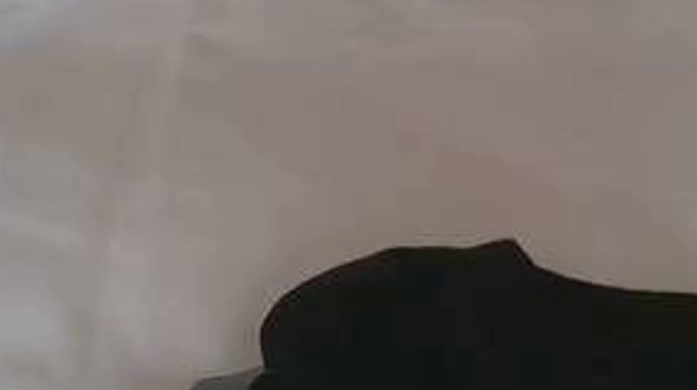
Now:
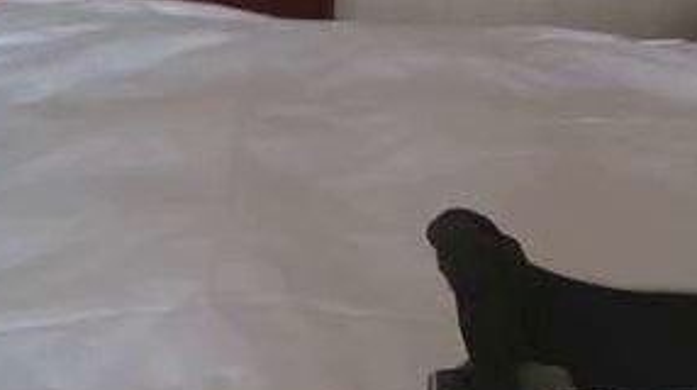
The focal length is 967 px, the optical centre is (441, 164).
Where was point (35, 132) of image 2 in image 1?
out of view
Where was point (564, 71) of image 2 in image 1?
out of view
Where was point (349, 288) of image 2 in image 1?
out of view
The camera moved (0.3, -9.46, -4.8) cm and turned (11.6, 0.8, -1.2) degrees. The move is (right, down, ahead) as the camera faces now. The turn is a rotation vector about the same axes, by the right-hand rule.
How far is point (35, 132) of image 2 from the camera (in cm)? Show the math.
In image 1: out of view, so can't triangulate
Estimated depth ≈ 78.7 cm
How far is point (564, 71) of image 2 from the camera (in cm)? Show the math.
In image 1: out of view, so can't triangulate
Estimated depth ≈ 111.2 cm
